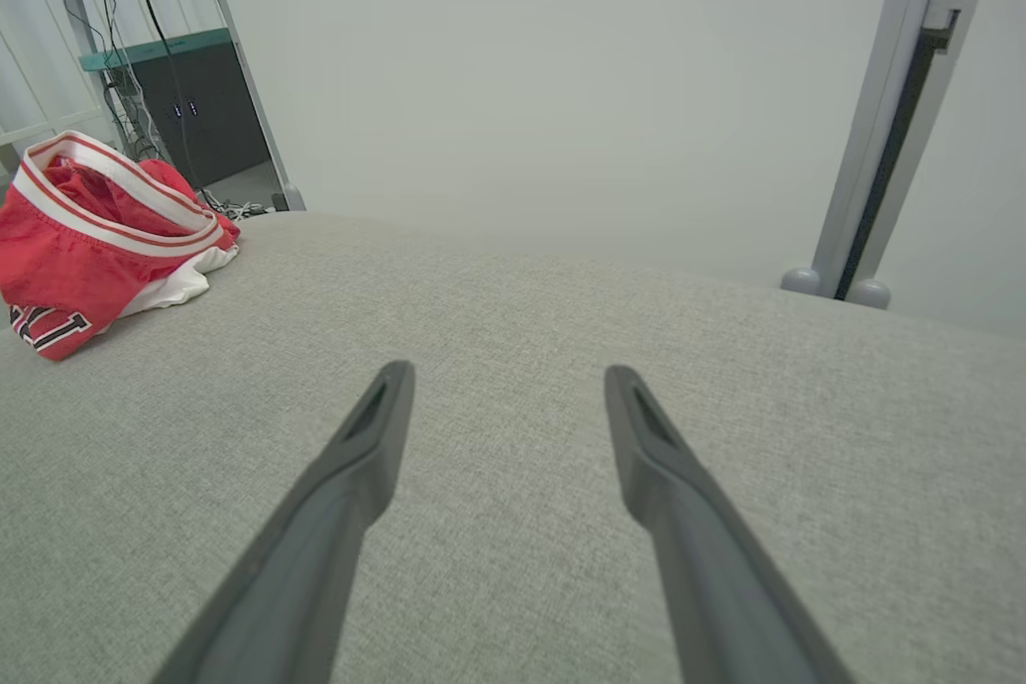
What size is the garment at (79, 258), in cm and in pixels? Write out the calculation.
True size ≈ 17.0 cm
Edge pixels: (14, 330), (167, 165)
Size in pixels = √((167 - 14)² + (330 - 165)²) = 225 px
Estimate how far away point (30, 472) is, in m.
0.236
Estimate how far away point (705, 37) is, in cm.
49.3
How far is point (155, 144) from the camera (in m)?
1.690
